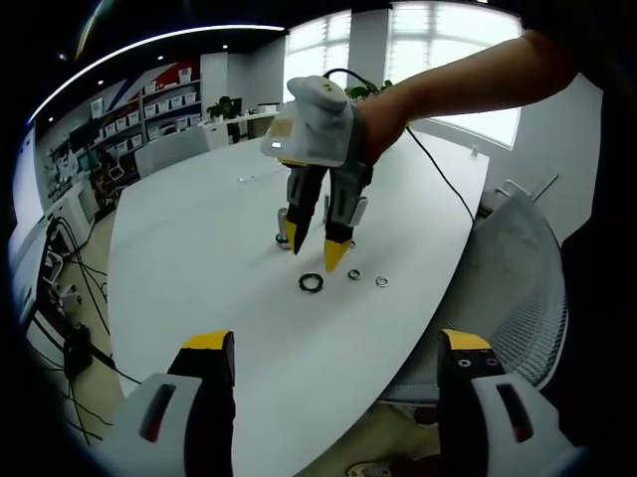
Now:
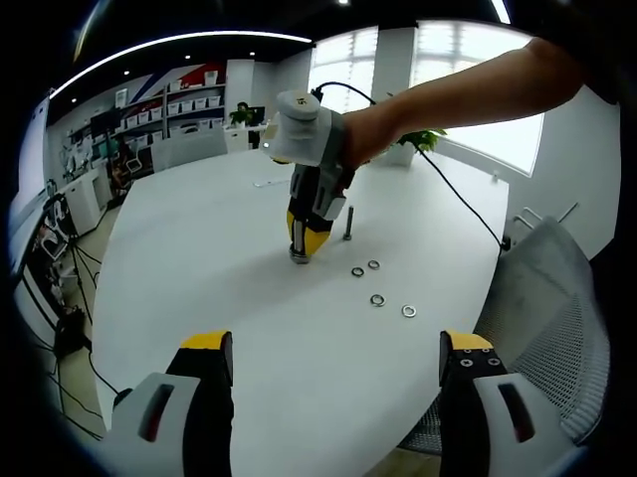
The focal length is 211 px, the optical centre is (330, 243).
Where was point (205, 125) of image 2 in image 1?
[183, 123]
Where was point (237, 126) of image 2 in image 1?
[215, 120]
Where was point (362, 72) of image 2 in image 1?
[337, 55]
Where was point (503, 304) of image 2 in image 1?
[476, 272]
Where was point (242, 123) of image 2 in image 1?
[220, 117]
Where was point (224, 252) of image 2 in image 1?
[221, 246]
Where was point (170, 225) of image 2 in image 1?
[167, 227]
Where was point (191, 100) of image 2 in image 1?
[167, 100]
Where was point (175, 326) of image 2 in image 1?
[188, 316]
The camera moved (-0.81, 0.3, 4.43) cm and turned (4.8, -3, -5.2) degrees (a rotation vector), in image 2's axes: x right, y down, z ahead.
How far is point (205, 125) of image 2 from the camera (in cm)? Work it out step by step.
Same point in image 1: (183, 123)
Lens distortion: too large to triangulate
Estimated depth: about 349.9 cm
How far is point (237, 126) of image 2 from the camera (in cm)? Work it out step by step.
Same point in image 1: (215, 120)
Lens distortion: too large to triangulate
Estimated depth: about 264.9 cm
